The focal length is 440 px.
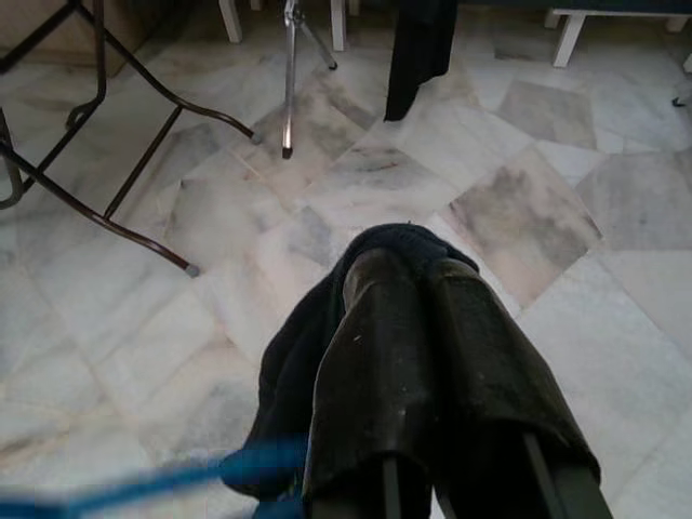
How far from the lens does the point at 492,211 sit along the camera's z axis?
3.357 ft

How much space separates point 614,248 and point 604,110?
0.452 meters

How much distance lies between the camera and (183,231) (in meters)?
1.047

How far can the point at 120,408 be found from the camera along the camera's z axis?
84.3 cm

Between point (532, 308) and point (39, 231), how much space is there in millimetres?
1185

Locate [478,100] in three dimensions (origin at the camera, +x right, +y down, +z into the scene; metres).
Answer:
(0.374, -0.442, 1.226)

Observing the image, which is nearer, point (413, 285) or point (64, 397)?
point (413, 285)

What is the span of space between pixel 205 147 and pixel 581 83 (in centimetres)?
108.0

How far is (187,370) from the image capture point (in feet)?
2.853

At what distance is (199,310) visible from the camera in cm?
93.6

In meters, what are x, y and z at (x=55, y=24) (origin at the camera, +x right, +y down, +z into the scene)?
(-0.643, -0.513, 0.954)

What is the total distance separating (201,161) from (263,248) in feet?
1.135

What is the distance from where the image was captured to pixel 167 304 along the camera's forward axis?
0.949 m

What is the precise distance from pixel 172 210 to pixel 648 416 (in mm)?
1104

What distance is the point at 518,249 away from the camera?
966 mm

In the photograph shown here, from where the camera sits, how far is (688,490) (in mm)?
717

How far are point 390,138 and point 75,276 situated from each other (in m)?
0.850

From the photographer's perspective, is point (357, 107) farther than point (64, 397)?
Yes

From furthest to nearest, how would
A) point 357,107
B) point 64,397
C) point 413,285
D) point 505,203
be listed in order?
1. point 357,107
2. point 505,203
3. point 64,397
4. point 413,285

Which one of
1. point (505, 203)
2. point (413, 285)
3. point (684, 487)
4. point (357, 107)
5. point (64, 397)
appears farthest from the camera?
point (357, 107)

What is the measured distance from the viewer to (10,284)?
39.71 inches

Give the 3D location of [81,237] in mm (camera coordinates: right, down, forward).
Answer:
(-654, -46, 1065)

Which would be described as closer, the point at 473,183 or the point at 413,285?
the point at 413,285
